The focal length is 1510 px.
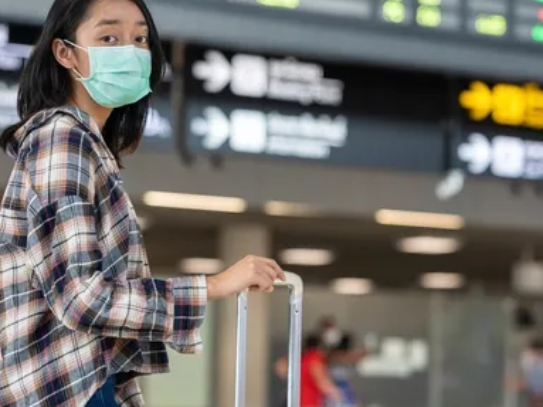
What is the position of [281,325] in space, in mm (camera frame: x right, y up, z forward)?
(128, -1571, 19387)

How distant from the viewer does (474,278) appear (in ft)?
85.0

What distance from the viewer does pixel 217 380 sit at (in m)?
17.6

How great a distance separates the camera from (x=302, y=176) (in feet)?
44.8

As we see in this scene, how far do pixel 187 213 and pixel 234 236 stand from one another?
4.13ft

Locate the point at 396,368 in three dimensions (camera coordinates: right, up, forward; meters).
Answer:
(1.65, -2.18, 19.96)

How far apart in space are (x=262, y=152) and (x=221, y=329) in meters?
7.82

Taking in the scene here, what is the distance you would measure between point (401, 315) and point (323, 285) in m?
7.43

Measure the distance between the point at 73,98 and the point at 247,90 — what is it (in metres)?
7.07

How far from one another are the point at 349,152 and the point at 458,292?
19.0 metres

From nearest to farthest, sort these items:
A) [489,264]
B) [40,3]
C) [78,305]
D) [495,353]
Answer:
[78,305], [40,3], [495,353], [489,264]

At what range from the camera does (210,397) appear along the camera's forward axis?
18.0 meters

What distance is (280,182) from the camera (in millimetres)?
13436

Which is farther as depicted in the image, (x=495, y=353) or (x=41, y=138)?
(x=495, y=353)

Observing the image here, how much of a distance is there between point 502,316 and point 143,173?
23.9 feet

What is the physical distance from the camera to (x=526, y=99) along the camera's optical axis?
34.3 ft

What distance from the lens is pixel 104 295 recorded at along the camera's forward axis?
2.19 meters

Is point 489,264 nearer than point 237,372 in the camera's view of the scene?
No

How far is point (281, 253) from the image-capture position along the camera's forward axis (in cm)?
2078

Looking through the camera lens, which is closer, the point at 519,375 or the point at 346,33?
the point at 346,33

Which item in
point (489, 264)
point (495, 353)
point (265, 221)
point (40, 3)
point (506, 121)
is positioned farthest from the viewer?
point (489, 264)

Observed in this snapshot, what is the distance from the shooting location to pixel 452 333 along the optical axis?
19224 millimetres

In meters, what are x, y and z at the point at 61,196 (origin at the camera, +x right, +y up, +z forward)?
(-0.31, 0.01, 2.22)
